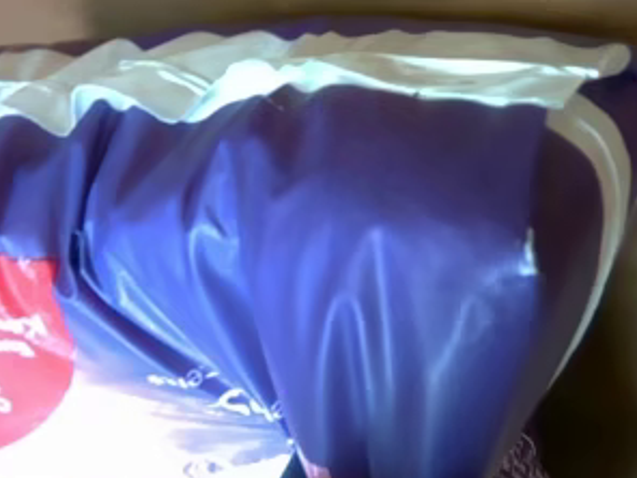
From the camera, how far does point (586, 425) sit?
0.413 feet

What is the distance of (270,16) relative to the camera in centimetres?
12.6

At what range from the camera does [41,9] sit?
0.169 m

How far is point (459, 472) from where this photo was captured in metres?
0.066

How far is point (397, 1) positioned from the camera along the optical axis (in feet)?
0.353

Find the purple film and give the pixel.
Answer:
(244, 272)

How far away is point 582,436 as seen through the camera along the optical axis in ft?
0.419
